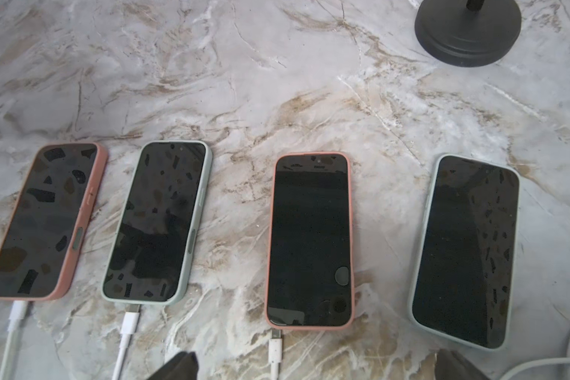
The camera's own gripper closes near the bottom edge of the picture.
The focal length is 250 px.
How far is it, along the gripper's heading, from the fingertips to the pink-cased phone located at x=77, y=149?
Roughly 20.1 cm
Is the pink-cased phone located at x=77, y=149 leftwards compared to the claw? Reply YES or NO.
YES
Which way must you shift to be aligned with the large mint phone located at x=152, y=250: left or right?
Left
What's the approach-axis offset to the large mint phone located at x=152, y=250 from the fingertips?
Roughly 12.7 cm
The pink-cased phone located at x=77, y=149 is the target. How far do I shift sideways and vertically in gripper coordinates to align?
Left by 25.4 cm / up by 3.1 cm
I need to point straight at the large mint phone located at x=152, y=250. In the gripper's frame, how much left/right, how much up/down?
Left by 15.0 cm / down by 3.6 cm
